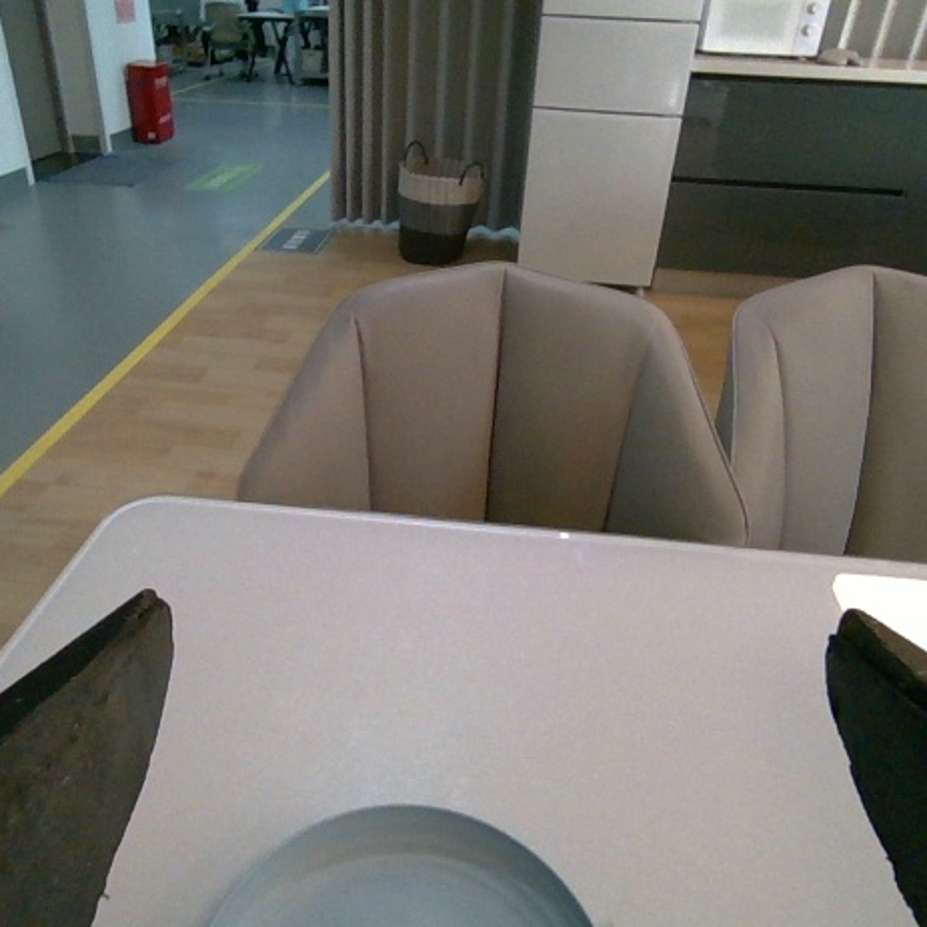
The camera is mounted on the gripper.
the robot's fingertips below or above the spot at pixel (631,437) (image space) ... below
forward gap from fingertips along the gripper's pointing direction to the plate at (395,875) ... 0.181 metres
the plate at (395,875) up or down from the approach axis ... down
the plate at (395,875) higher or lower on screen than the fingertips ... lower
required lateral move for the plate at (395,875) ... left
